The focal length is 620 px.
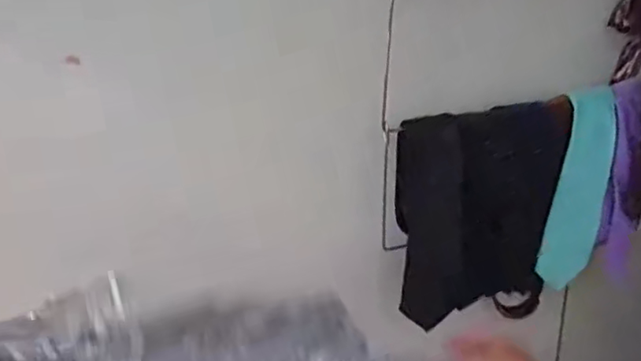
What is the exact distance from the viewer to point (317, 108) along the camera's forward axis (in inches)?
24.95

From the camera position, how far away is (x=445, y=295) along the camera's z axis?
2.638 feet

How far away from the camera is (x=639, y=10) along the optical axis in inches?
28.47

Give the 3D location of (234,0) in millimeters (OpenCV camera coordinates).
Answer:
(-81, -169, 582)

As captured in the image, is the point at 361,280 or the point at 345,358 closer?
the point at 345,358

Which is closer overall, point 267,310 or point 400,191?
point 267,310

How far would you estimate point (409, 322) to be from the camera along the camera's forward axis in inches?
30.85

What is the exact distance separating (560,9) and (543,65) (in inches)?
2.69

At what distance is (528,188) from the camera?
2.527ft

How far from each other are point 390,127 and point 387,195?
0.280 feet

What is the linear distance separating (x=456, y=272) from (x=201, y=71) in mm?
421

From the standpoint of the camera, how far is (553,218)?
79.1cm

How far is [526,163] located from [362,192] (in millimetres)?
217

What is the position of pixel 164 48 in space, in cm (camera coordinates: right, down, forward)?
(-14.5, -12.3, 57.5)

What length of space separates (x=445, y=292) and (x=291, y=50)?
388 millimetres

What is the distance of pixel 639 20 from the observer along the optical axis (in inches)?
28.73

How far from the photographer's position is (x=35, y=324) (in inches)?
16.15

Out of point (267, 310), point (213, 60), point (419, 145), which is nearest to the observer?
point (267, 310)

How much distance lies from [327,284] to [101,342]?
33.2cm

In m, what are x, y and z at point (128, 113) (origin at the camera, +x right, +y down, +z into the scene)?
(-0.178, -0.062, 0.573)

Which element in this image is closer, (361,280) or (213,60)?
(213,60)

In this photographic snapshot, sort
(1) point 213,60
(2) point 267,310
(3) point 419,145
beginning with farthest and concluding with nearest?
(3) point 419,145, (1) point 213,60, (2) point 267,310

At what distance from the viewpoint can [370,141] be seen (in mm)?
671
